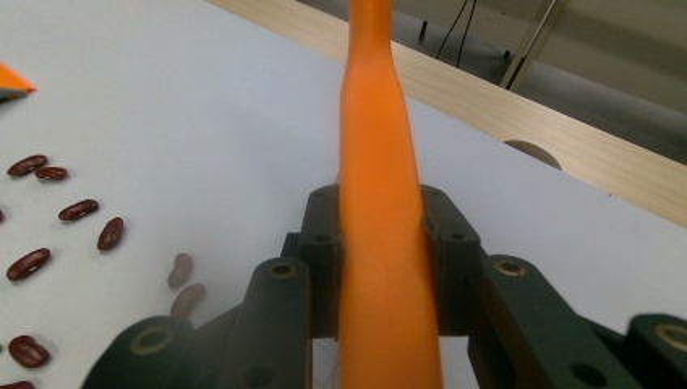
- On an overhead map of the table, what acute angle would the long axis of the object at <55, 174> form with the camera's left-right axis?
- about 5°
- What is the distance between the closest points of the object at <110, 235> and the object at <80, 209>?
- about 1.4 cm
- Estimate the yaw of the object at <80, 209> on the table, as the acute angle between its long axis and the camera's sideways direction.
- about 43°
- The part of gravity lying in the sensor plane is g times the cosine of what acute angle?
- about 50°
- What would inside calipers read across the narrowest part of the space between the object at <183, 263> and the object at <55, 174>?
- about 8.0 cm
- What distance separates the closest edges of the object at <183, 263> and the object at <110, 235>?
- about 2.9 cm
